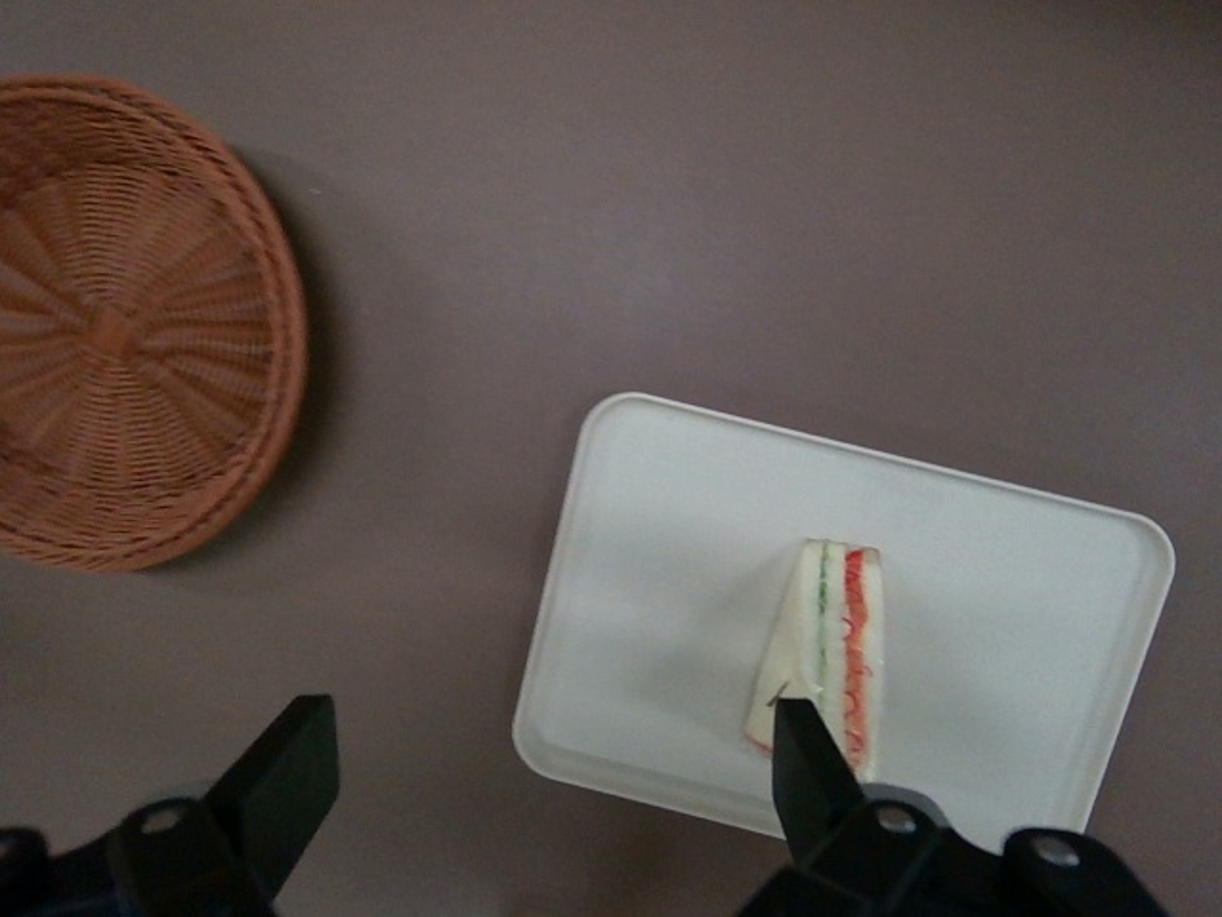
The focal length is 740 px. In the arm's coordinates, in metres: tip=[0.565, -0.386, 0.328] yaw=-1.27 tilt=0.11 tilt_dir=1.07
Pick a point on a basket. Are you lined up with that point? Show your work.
Basket: pixel (155, 314)
Where the gripper would land: (633, 507)
Error right in the image ≈ -0.306 m
Error up in the image ≈ 0.127 m
Image right, in the arm's axes = (cos(yaw), sin(yaw)) = (cos(-1.27), sin(-1.27)) = (0.296, -0.955)
Image up, in the arm's axes = (-sin(yaw), cos(yaw)) = (0.955, 0.296)
Move = error right × image right + error up × image up = -0.306 × (0.296, -0.955) + 0.127 × (0.955, 0.296) = (0.031, 0.330) m
Goal = tip + move = (0.565, -0.386) + (0.031, 0.330) = (0.596, -0.056) m
Length of the move = √(0.031² + 0.330²) = 0.331 m
Lined up (within 0.02 m)? 0.331 ≥ 0.02, so no
